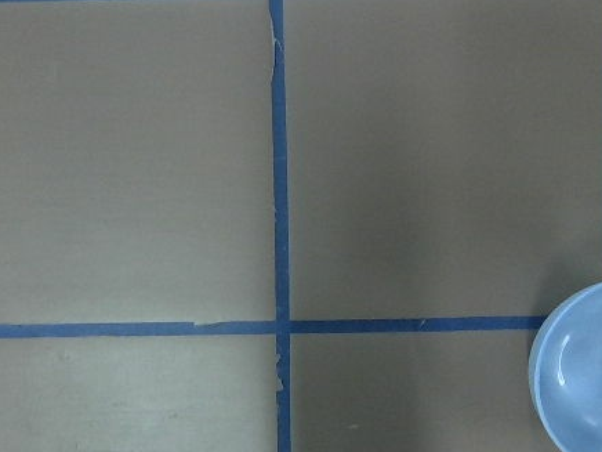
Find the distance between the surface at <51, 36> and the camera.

45.1 centimetres.

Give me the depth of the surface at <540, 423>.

47.0 centimetres.

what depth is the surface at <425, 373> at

46.5 centimetres.

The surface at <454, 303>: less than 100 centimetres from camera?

Yes.

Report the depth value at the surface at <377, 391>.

46.3 centimetres.

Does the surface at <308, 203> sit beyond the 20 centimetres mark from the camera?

Yes.

